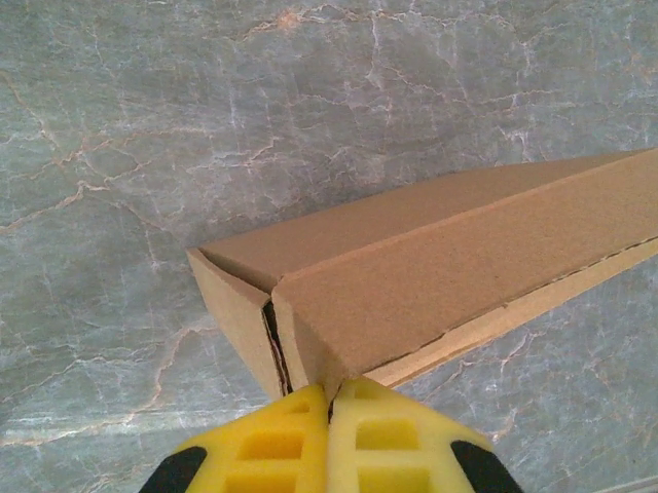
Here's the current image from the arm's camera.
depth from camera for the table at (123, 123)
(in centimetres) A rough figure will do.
21 cm or so.
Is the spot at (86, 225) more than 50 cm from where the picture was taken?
No.
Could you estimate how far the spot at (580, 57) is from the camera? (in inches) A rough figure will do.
About 14 in.
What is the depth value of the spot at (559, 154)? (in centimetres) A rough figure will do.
The camera is 36 cm from the spot at (559, 154).
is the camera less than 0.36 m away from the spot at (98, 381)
Yes.
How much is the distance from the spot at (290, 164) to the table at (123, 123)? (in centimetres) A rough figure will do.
roughly 9 cm
